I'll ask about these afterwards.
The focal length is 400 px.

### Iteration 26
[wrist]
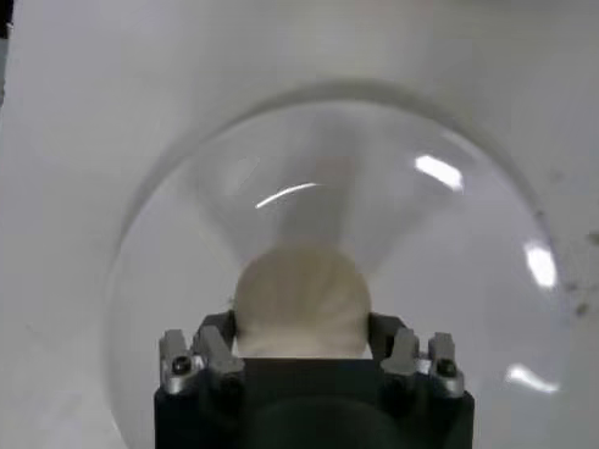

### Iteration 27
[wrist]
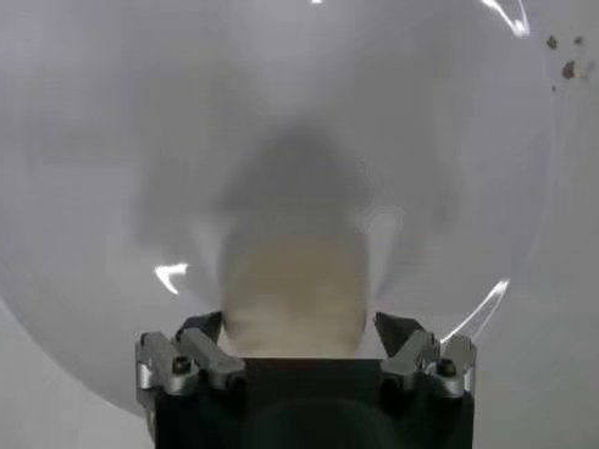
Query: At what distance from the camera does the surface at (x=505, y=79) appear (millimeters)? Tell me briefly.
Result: Roughly 235 mm from the viewpoint.
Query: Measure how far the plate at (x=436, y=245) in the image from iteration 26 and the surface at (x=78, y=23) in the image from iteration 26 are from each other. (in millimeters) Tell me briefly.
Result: About 288 mm apart.
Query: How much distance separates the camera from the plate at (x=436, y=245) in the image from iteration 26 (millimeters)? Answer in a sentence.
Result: The camera is 292 mm from the plate at (x=436, y=245) in the image from iteration 26.
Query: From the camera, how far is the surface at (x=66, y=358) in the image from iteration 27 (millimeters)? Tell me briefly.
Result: 216 mm from the camera.
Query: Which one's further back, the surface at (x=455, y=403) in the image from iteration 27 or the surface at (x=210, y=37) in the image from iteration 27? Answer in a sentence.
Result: The surface at (x=210, y=37) in the image from iteration 27 is further away.
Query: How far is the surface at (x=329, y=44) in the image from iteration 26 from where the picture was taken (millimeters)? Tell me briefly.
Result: Around 282 mm.
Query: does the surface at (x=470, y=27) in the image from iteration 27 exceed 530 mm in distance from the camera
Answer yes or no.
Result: no
